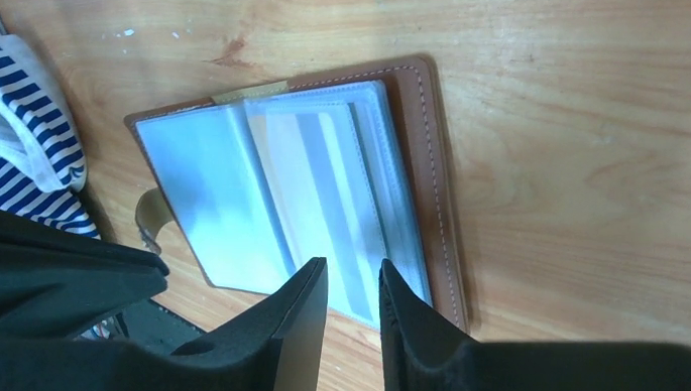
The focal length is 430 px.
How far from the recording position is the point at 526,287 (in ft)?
0.459

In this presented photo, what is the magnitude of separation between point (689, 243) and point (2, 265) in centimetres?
21.2

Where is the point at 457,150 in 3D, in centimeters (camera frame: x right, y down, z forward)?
(3.5, -1.4, 13.5)

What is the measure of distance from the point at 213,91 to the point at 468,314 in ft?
0.473

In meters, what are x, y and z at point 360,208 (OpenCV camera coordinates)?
(0.006, 0.005, 0.153)

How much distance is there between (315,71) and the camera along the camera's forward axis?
0.514ft

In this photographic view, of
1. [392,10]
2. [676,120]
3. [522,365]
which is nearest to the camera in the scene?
[522,365]

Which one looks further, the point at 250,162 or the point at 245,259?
the point at 245,259

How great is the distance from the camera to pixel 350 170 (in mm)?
148

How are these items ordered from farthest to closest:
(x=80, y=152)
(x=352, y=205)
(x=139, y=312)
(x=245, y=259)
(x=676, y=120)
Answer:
(x=139, y=312), (x=80, y=152), (x=245, y=259), (x=352, y=205), (x=676, y=120)

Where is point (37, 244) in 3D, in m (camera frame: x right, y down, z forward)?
(-0.115, 0.018, 0.166)

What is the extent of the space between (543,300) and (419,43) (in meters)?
0.091

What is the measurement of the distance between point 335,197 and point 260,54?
6.3 cm

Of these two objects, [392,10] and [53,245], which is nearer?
[392,10]

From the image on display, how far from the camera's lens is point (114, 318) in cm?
43.2

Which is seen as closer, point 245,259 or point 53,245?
point 53,245

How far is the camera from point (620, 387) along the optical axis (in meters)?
0.030

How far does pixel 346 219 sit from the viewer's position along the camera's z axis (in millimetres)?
160

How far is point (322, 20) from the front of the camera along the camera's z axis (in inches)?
5.75

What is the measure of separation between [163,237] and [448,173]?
0.741 ft

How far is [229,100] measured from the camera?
18.3 cm

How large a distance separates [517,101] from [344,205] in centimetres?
6.9

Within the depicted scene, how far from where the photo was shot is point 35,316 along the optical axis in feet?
0.558
